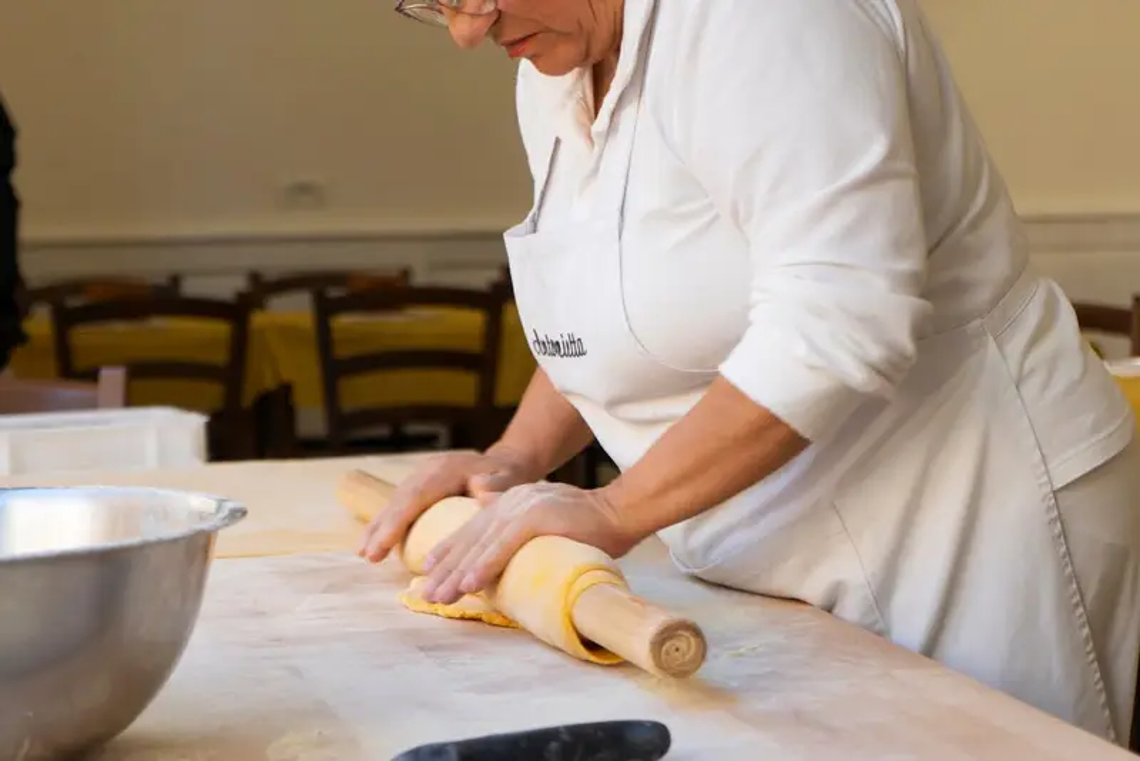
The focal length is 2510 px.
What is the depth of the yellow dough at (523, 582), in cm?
166.0
